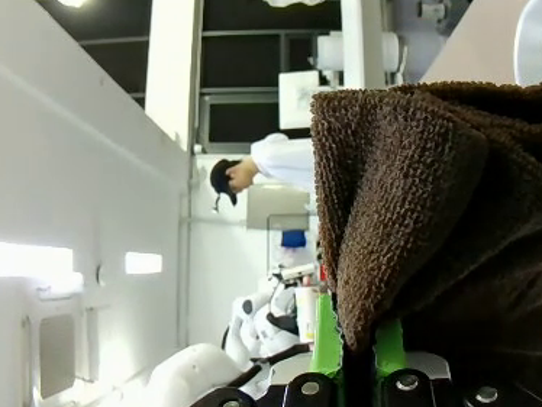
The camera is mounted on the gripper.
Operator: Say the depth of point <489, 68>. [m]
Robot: Close to 0.564 meters.
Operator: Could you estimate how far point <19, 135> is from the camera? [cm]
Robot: The camera is 258.5 centimeters from point <19, 135>.
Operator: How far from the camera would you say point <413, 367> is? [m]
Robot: Estimated at 0.108 meters.
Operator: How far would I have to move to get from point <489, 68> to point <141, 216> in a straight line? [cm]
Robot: My estimate is 403.7 centimeters.
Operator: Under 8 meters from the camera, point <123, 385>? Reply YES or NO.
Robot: YES
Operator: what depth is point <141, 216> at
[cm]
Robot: 436.2 centimeters, roughly.
